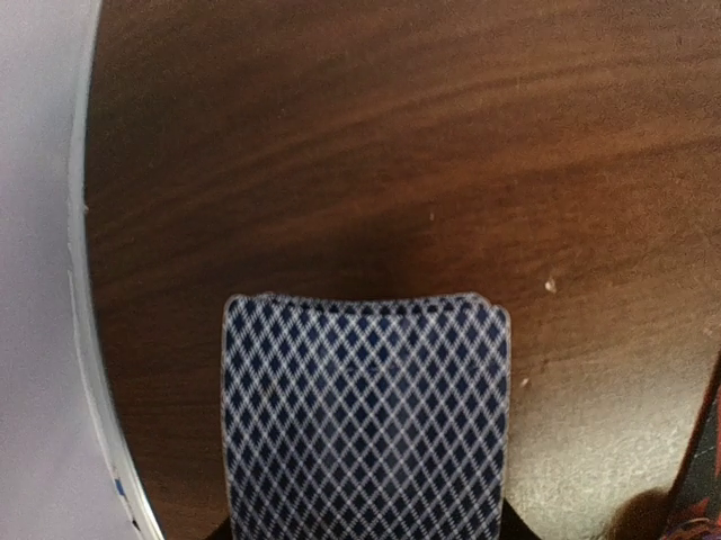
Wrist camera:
extra camera distance point 178,329 compared to point 407,449	1.9 inches
proximity winner point 677,362 vs point 306,408	Point 306,408
distance from camera to point 397,244	3.9 inches
Distance (point 306,408, point 407,449)	0.8 inches
point 640,333 depth from viewpoint	3.5 inches
